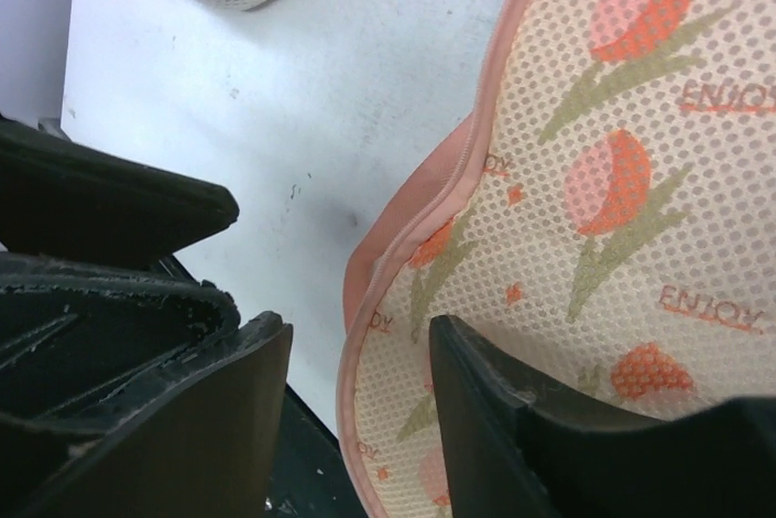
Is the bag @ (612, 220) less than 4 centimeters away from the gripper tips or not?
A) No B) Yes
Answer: A)
